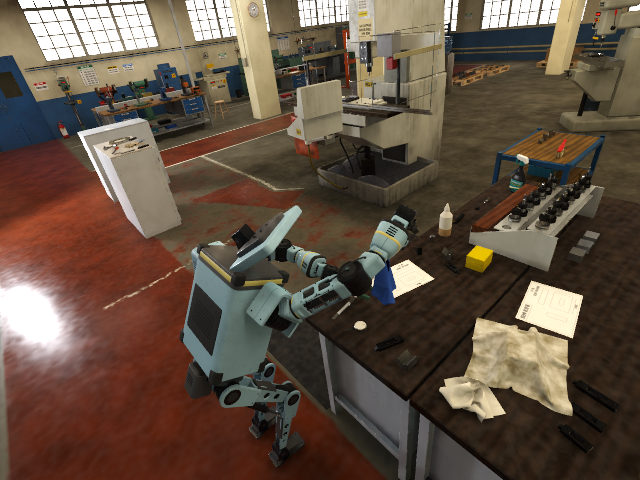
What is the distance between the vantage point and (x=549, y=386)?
120.1 cm

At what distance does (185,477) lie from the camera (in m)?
1.871

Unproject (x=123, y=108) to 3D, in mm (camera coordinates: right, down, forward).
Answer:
(-4477, -2996, 7761)

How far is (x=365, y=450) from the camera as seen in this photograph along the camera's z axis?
6.186ft

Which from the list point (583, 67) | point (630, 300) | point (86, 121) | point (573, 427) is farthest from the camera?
point (86, 121)

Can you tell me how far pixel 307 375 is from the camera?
2323mm

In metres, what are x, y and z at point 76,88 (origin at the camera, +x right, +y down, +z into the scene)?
(-7.110, -4.423, 9.947)

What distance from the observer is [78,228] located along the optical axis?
4710 millimetres

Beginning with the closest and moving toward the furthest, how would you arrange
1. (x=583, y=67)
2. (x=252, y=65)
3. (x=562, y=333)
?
(x=562, y=333), (x=583, y=67), (x=252, y=65)

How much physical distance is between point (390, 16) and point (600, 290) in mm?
3418

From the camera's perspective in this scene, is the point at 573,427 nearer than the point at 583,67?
Yes

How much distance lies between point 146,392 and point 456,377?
209.8 cm

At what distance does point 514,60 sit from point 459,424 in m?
15.720

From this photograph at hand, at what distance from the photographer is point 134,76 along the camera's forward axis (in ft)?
35.354

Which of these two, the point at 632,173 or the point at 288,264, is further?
the point at 632,173

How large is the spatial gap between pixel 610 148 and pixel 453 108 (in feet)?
11.857

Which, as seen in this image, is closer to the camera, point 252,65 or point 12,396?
point 12,396

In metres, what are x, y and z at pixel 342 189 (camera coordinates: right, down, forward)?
(0.307, -0.689, 4.651)

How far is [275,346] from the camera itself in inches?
101.04

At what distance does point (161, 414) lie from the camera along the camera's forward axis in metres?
2.205

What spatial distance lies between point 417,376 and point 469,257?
75.7 cm

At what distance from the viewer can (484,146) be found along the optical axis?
18.527ft

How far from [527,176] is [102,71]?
11839mm
